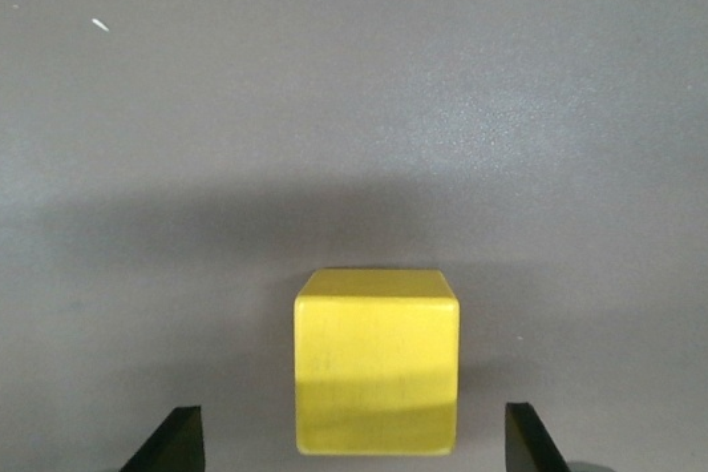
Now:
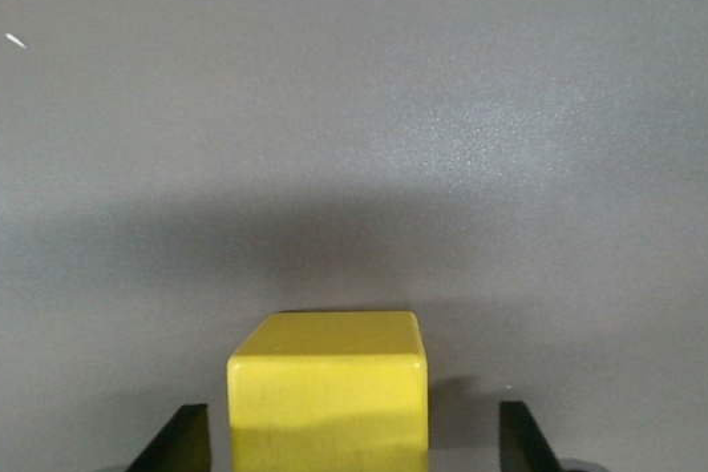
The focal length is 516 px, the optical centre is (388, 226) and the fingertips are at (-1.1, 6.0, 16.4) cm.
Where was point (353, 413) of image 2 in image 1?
[398, 344]
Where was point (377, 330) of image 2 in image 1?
[414, 282]
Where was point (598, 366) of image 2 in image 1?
[599, 335]
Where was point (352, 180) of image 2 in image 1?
[391, 155]
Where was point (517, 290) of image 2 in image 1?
[530, 254]
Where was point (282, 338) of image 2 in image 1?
[336, 284]
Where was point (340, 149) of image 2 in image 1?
[381, 128]
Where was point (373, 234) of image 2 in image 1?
[407, 203]
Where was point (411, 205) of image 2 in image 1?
[441, 178]
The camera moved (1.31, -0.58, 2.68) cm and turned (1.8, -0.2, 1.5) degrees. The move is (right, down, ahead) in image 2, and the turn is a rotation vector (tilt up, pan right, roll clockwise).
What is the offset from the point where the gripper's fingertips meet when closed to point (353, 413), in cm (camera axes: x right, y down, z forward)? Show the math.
Match in image 1: (398, 344)
Lens distortion: small
With the camera's turn undone = (398, 344) rotated by (-1.8, 0.2, -1.5) degrees = (403, 361)
Parallax in y = 361 - 413 = -52 px
Pixels from centre = 361 - 226 = 135 px
Depth = (focal length * move down - pixels from centre * move ahead) / parallax = (516 * (-0.58) - 135 * 2.68) / (-52) = (-299.28 - 361.8) / (-52) = -661.08 / (-52) = 12.7 cm
Right of the camera = (x - centre x) * depth / focal length = (353 - 388) * 12.7 / 516 = -0.9 cm
Down from the camera = (y - centre y) * depth / focal length = (413 - 226) * 12.7 / 516 = 4.6 cm
From the fingertips = (right, down, depth) - fingertips = (-0.9, 4.6, 12.7) - (-1.1, 6.0, 16.4) = (0.2, -1.4, -3.7) cm
Between the fingers? maybe
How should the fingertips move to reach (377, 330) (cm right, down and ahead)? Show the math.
Match in image 1: (414, 282)
Lens distortion: small
With the camera's turn undone = (414, 282) rotated by (-1.8, 0.2, -1.5) degrees = (418, 298)
Parallax in x = 418 - 377 = 41 px
Pixels from centre = 418 - 388 = 30 px
Depth = (focal length * move right - pixels from centre * move ahead) / parallax = (516 * 1.31 - 30 * 2.68) / 41 = (675.96 - 80.4) / 41 = 595.56 / 41 = 14.5 cm
Right of the camera = (x - centre x) * depth / focal length = (377 - 388) * 14.5 / 516 = -0.3 cm
Down from the camera = (y - centre y) * depth / focal length = (330 - 226) * 14.5 / 516 = 2.9 cm
From the fingertips = (right, down, depth) - fingertips = (-0.3, 2.9, 14.5) - (-1.1, 6.0, 16.4) = (0.8, -3.1, -1.9) cm
Between the fingers? no
